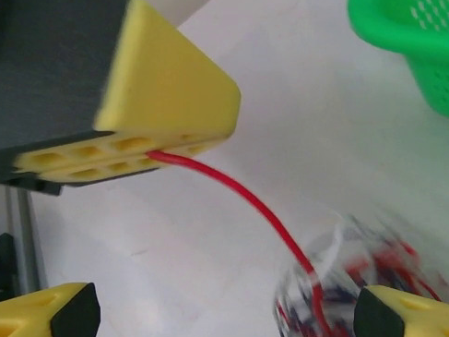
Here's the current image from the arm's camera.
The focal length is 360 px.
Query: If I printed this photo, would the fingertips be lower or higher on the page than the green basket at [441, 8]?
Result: Lower.
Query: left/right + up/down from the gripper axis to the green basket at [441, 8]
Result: Right by 15.1 cm, up by 6.2 cm.
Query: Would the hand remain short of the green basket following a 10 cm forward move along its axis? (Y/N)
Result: Y.
